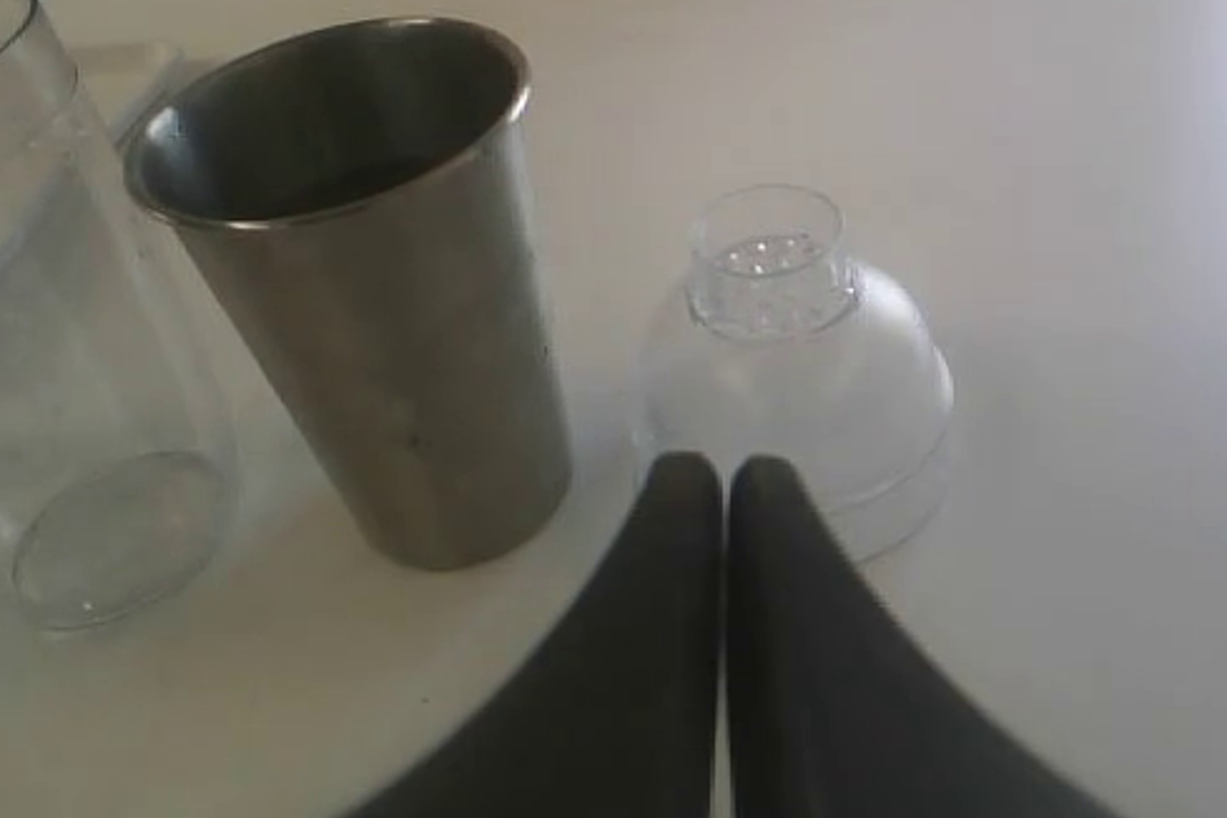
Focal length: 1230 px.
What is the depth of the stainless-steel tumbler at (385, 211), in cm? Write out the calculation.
Actual span ≈ 13.8 cm
Edges: (273, 47), (568, 477)
Span in pixels = √((568 - 273)² + (477 - 47)²) = 521 px
Depth = focal length · actual span / span in pixels = 1230 · 13.8 / 521 = 32.6 cm
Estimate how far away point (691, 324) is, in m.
0.340
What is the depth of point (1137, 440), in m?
0.339
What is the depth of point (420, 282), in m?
0.268
